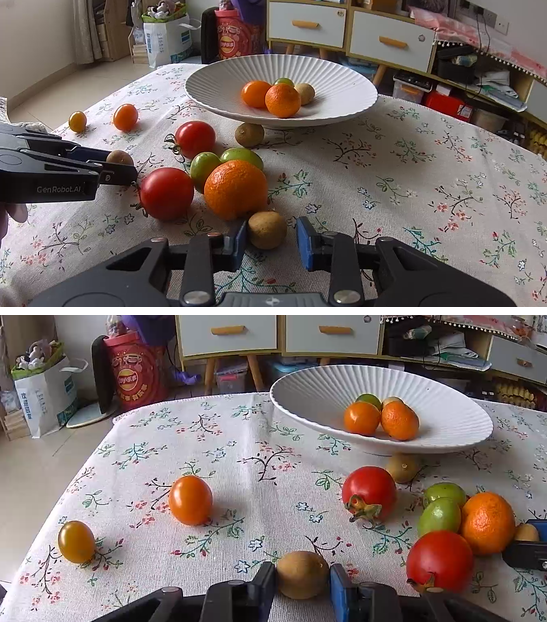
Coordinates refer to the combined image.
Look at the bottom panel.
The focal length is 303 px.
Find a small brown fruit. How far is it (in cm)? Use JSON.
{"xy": [302, 574], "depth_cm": 13.3}
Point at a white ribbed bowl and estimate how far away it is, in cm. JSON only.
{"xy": [452, 415], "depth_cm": 26.1}
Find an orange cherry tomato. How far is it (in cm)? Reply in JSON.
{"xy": [190, 500], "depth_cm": 17.6}
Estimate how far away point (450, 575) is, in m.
0.131
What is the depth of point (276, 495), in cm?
20.9
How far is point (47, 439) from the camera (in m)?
0.933
